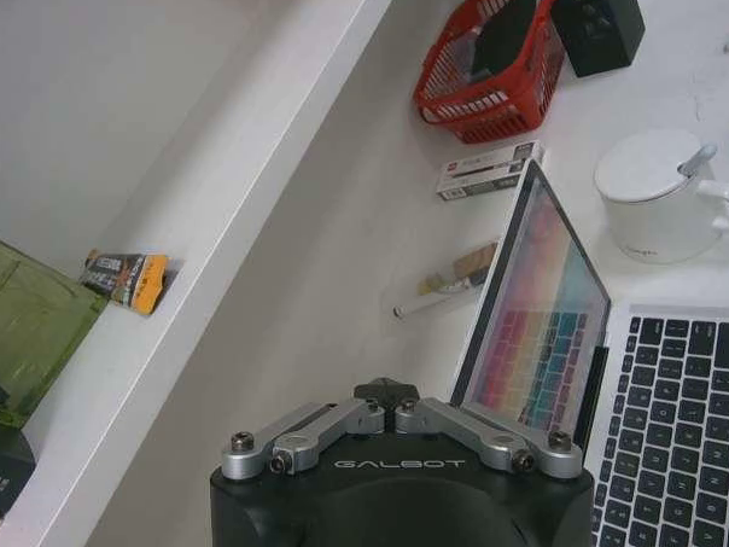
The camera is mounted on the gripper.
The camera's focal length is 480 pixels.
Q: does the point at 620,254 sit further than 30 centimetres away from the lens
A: yep
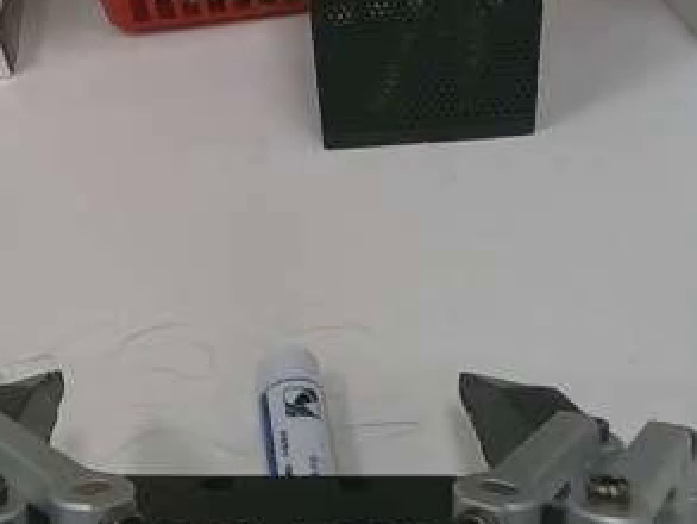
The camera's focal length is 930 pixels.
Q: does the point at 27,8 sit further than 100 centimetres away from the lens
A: nope
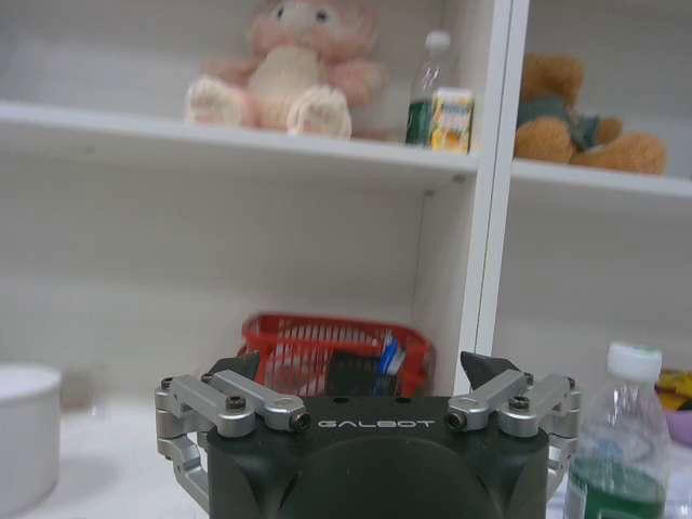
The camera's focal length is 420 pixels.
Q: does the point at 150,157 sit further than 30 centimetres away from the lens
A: yep
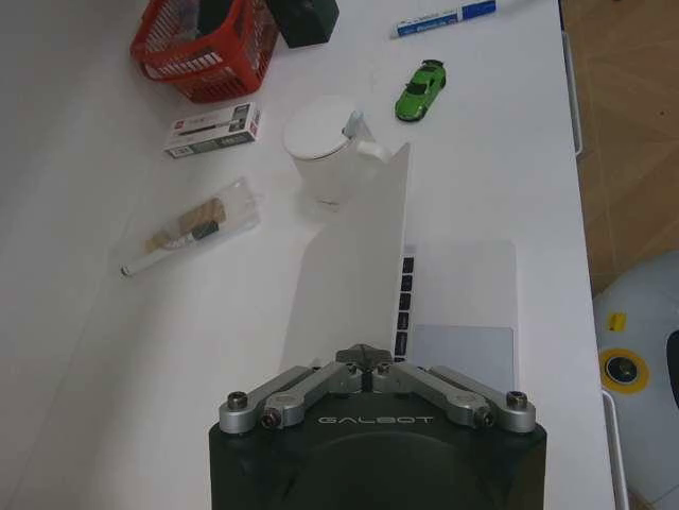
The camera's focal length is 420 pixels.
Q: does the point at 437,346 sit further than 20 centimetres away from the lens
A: yep
